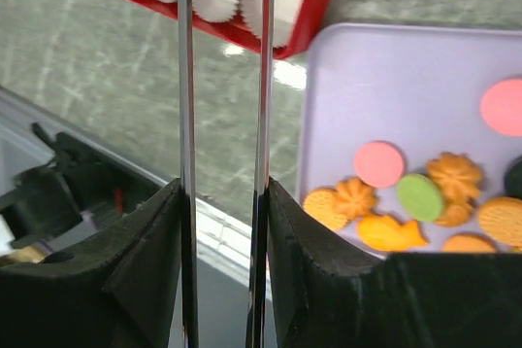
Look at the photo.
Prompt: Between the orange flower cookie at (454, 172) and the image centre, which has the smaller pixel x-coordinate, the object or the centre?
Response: The centre

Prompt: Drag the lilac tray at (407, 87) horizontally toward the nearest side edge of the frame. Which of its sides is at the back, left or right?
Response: Left

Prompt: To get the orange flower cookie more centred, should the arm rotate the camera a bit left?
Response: No

